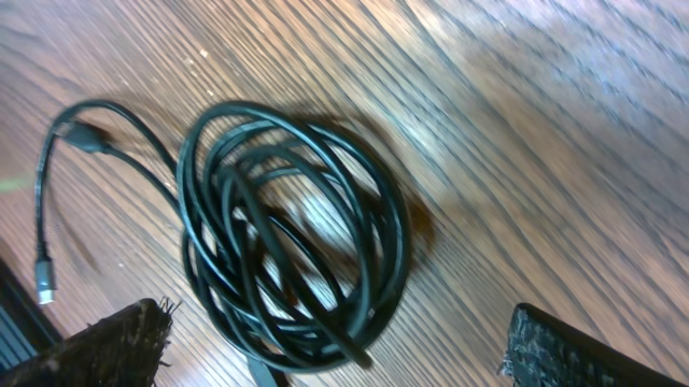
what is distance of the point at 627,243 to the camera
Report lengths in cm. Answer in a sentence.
Its depth is about 12.6 centimeters.
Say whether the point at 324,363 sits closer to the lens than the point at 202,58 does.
Yep
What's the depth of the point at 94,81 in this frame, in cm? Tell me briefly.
Roughly 21.2 centimeters.
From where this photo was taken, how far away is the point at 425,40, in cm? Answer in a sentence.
It's about 13.7 centimeters away.
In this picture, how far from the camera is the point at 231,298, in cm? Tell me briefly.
Approximately 15.8 centimeters.
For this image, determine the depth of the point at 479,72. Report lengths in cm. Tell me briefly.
Somewhere near 13.2 centimeters.
